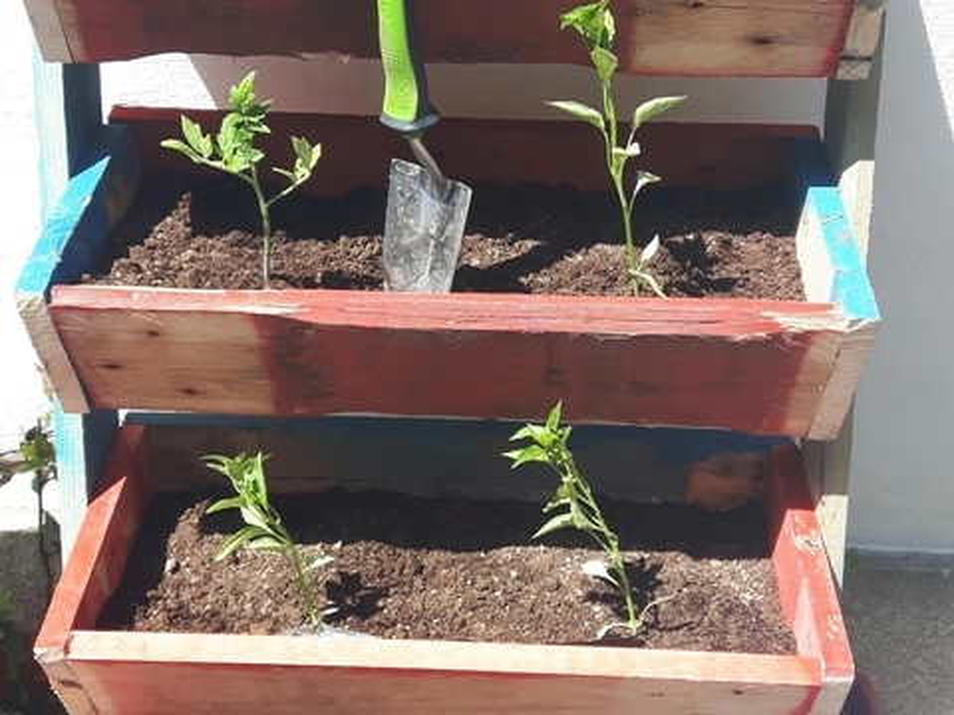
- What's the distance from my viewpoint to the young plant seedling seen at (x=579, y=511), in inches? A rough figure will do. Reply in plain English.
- Measured from the camera, the young plant seedling seen at (x=579, y=511) is 55 in away.
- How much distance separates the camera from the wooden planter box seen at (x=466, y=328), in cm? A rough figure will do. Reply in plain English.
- The depth of the wooden planter box seen at (x=466, y=328) is 133 cm.
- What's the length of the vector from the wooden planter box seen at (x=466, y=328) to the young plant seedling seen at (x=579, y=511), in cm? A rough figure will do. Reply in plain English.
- The distance separating the wooden planter box seen at (x=466, y=328) and the young plant seedling seen at (x=579, y=511) is roughly 19 cm.
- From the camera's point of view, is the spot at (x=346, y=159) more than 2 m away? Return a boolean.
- False
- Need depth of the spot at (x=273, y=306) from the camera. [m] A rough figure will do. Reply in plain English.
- From the viewpoint of this photo, the spot at (x=273, y=306) is 1.33 m away.
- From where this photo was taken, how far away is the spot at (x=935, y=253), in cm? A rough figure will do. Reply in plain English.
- The z-distance from the camera to the spot at (x=935, y=253) is 177 cm.
